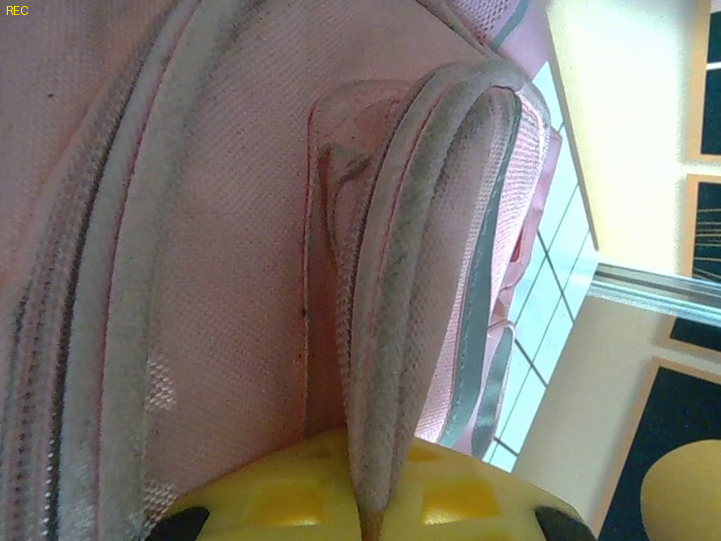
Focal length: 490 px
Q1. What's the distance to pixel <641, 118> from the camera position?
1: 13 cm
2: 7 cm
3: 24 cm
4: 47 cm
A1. 4

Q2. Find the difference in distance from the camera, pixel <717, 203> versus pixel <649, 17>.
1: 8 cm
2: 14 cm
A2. 2

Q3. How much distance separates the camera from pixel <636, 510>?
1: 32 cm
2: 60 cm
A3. 2

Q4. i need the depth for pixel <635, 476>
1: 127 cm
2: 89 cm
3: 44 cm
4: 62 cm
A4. 4

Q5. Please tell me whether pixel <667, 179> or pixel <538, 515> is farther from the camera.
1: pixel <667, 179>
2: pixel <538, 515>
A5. 1

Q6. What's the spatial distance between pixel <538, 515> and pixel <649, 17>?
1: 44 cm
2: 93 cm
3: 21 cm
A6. 1

